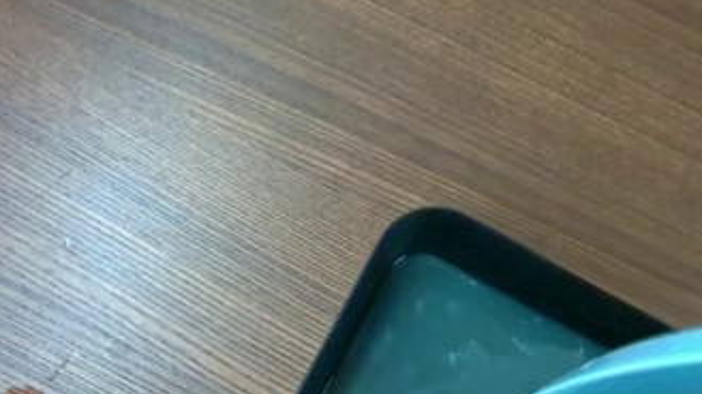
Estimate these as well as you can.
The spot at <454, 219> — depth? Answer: It's about 27.5 cm away.
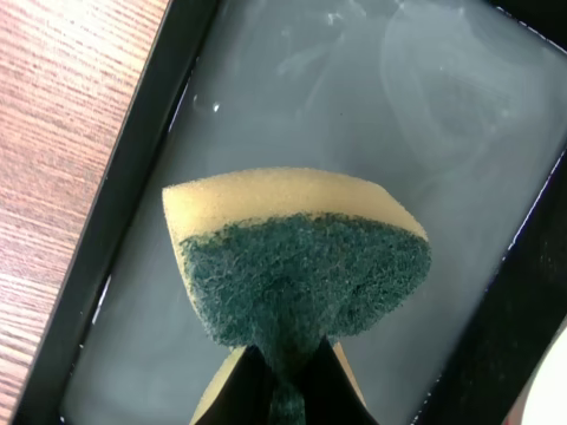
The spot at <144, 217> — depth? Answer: It's about 16.3 cm away.
